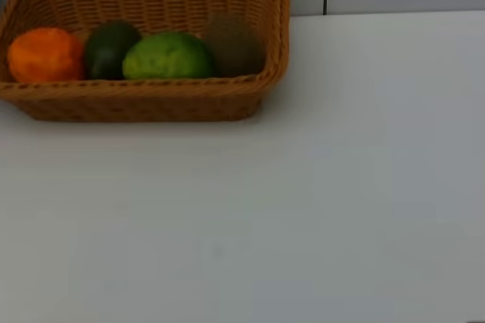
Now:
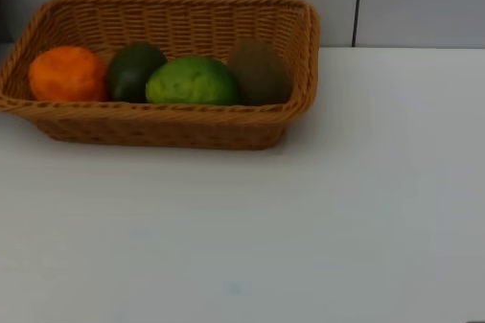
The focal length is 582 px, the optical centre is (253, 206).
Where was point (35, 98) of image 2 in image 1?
[16, 80]
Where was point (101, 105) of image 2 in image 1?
[79, 84]
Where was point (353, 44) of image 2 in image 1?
[324, 12]
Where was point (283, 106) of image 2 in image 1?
[256, 77]
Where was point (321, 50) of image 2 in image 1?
[292, 19]
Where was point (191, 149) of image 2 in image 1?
[170, 122]
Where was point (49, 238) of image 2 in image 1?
[38, 214]
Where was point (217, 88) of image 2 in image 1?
[192, 62]
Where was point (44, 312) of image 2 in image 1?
[38, 284]
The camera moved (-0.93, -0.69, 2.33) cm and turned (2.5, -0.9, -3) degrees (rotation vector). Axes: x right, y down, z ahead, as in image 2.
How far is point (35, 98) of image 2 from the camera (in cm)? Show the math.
Same point in image 1: (16, 80)
Lens distortion: small
With the camera's turn undone = (16, 80) rotated by (-2.5, 0.9, 3) degrees = (35, 95)
Disparity in y = 95 − 98 = -3 px, too small to triangulate
Depth ≈ 56.0 cm
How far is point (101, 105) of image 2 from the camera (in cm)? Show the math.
Same point in image 1: (79, 84)
Lens distortion: small
With the camera's turn undone = (79, 84) rotated by (-2.5, 0.9, 3) degrees = (96, 102)
Disparity in x = 96 − 101 = -5 px, too small to triangulate
Depth ≈ 50.8 cm
